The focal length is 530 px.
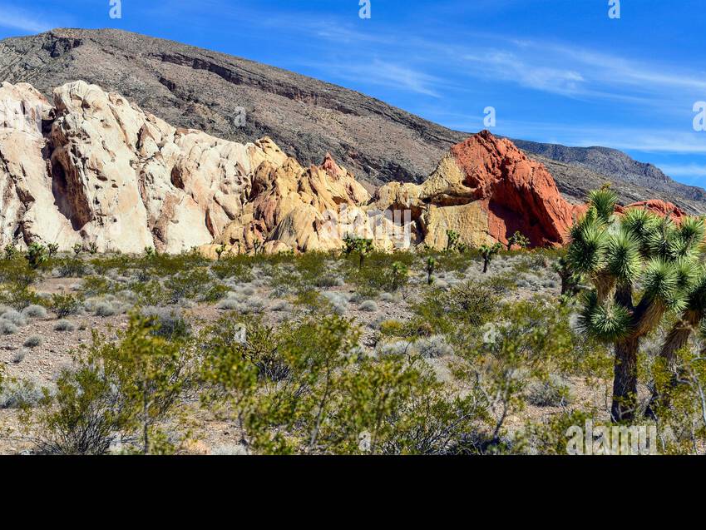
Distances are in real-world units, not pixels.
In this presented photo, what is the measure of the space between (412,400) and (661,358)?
4017mm

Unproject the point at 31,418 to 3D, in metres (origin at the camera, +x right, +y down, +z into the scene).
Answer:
(-5.19, 2.49, 8.65)

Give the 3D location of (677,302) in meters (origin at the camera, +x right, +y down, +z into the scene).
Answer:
(5.27, 0.61, 8.43)

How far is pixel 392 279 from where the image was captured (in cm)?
2443

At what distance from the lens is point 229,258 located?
36.3m

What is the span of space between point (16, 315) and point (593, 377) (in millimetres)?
15405

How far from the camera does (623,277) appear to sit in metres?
8.97

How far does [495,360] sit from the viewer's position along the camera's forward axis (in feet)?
29.9

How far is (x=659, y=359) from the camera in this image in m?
8.11

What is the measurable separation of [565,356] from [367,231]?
40947 mm

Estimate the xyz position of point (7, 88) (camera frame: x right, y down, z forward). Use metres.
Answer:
(-37.46, -19.11, 58.08)

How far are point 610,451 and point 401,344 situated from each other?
7.29 meters

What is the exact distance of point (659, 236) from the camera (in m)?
9.36

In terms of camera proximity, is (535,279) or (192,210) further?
(192,210)

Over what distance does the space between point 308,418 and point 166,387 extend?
186cm

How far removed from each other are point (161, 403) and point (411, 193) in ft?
173

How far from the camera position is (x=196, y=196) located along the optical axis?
186 feet

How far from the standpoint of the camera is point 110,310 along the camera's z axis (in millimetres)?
16869

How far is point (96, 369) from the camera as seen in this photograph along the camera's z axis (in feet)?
26.0

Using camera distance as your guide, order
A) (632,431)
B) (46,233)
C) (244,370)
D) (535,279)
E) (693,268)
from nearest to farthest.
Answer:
(244,370)
(632,431)
(693,268)
(535,279)
(46,233)

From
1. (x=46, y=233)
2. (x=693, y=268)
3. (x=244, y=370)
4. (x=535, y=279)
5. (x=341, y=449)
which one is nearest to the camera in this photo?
(x=244, y=370)

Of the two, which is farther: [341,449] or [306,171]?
[306,171]

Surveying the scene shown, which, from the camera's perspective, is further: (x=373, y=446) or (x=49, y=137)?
(x=49, y=137)
